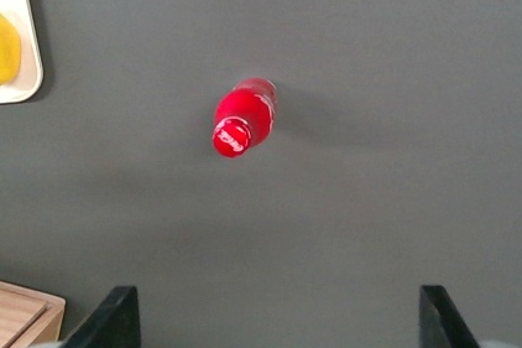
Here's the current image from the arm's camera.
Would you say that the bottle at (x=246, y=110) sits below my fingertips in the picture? no
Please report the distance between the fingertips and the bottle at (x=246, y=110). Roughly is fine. 0.24 m
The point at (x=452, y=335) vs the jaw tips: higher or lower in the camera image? lower
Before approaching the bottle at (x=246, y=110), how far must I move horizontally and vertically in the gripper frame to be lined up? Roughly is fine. 0.04 m left / 0.04 m up
